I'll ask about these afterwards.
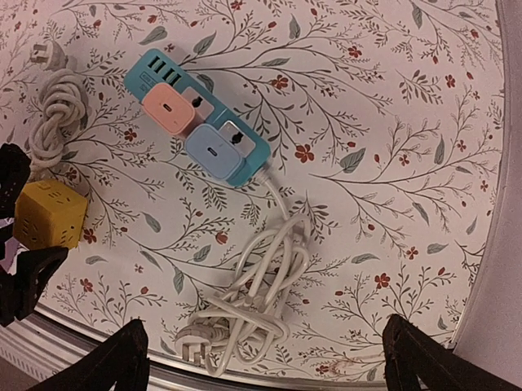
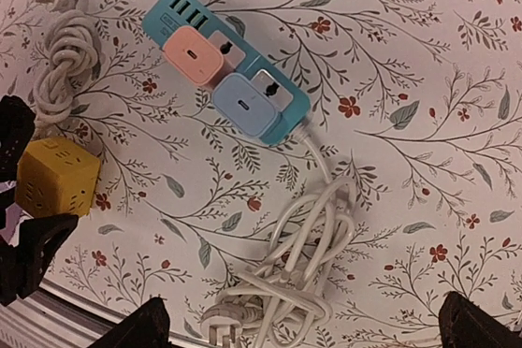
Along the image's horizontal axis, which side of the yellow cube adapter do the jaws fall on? Right.
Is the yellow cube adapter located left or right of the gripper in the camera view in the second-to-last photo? Left.
